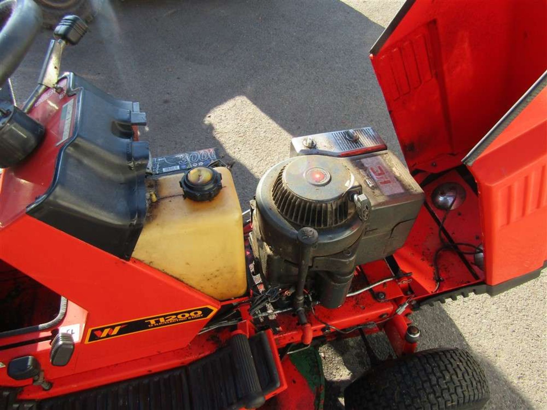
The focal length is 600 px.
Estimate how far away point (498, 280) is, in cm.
120.5
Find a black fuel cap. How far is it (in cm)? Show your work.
Location: (201, 184)
Edges: (181, 187), (221, 180)
Size in pixels = sqrt((221 - 181)^2 + (187 - 180)^2) = 41 px
True size: about 6.9 cm
Distance from the camera = focal length * true size / size in pixels = 600 * 6.9 / 41 = 101.0 cm
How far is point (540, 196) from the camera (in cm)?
107.9
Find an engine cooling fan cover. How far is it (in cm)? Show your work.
Location: (313, 191)
Edges: (271, 189), (347, 192)
Size in pixels = sqrt((347 - 271)^2 + (192 - 189)^2) = 76 px
True size: about 13.7 cm
Distance from the camera = focal length * true size / size in pixels = 600 * 13.7 / 76 = 108.2 cm
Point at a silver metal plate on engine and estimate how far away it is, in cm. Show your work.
Location: (338, 143)
Edges: (291, 146), (383, 140)
Size in pixels = sqrt((383 - 291)^2 + (146 - 140)^2) = 92 px
True size: about 19.4 cm
Distance from the camera = focal length * true size / size in pixels = 600 * 19.4 / 92 = 126.5 cm
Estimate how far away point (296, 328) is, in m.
1.230
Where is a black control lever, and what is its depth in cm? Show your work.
Location: (55, 54)
Edges: (27, 112), (77, 16)
Size in pixels = sqrt((77 - 27)^2 + (112 - 16)^2) = 108 px
True size: about 19.0 cm
Distance from the camera = focal length * true size / size in pixels = 600 * 19.0 / 108 = 105.6 cm
